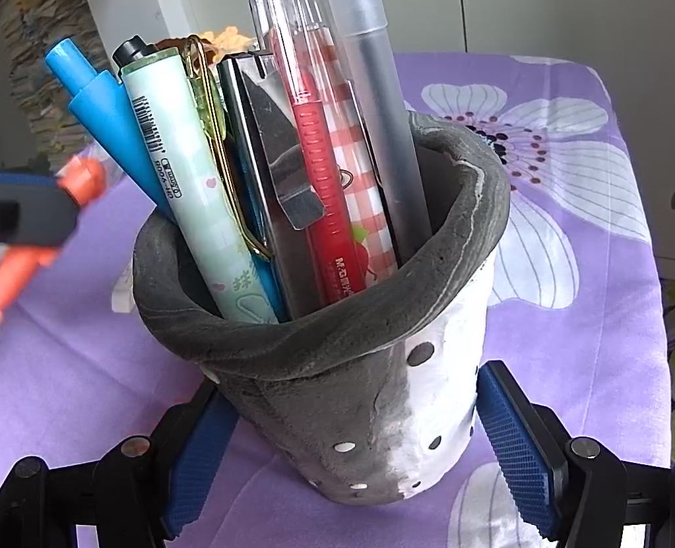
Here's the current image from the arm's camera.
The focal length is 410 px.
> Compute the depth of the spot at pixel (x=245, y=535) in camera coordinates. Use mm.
Somewhere near 116 mm.
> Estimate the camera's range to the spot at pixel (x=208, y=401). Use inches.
It's roughly 3.7 in from the lens.
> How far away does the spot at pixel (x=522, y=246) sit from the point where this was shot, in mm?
Somewhere near 180 mm.
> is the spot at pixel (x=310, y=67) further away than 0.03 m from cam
yep
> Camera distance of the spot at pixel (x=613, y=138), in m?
The depth is 0.223 m.
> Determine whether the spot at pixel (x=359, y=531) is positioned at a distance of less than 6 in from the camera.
yep
